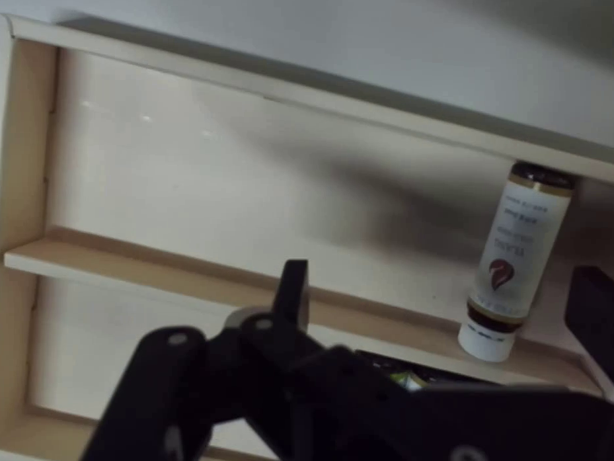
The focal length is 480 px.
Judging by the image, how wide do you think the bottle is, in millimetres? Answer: 24
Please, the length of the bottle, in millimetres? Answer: 81
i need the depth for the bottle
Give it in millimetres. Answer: 180
